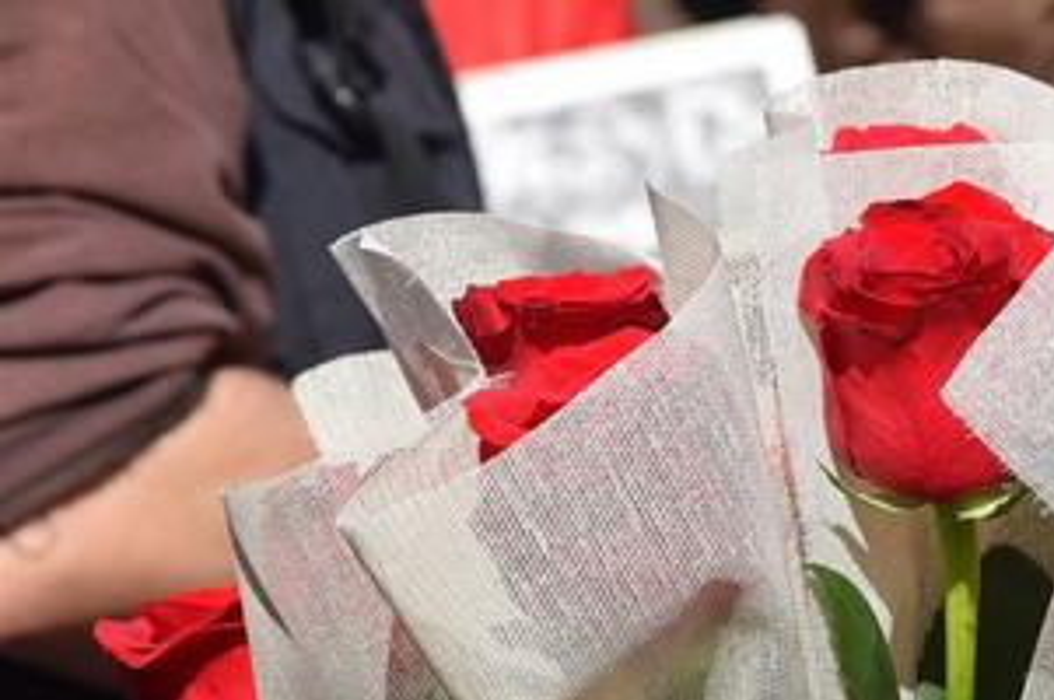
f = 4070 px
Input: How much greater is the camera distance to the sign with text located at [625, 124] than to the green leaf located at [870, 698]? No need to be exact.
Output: ~92cm
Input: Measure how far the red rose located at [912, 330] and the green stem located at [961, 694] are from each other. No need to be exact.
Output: ~9cm
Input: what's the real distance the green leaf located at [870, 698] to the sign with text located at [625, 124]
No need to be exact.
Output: ~95cm
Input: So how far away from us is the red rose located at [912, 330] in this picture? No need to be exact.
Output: ~84cm
